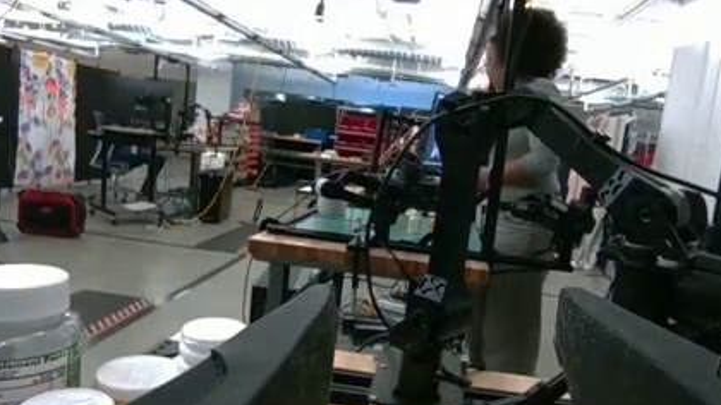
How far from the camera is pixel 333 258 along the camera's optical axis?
174.7 cm

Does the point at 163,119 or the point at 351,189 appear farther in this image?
the point at 163,119

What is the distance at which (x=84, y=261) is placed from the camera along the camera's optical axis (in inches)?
159.29

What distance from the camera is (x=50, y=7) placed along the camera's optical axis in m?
5.32

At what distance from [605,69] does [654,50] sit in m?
0.45

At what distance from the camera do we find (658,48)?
15.639ft

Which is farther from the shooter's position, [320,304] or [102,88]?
[102,88]

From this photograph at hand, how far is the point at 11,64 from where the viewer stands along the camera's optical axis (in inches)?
167.44

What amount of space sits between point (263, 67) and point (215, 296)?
2765 millimetres

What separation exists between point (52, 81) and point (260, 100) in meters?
1.76

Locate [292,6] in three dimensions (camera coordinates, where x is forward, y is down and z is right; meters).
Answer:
(5.309, -1.837, -0.622)

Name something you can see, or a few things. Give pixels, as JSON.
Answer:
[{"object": "person", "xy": [515, 162]}]

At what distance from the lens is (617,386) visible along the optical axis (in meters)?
0.08

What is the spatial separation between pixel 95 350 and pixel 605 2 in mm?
4660

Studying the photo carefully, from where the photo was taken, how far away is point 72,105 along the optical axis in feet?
17.18

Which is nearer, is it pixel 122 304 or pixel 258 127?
pixel 122 304

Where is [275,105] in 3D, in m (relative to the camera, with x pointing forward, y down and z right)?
(5.589, -0.952, -0.823)

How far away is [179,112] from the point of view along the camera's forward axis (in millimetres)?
5532
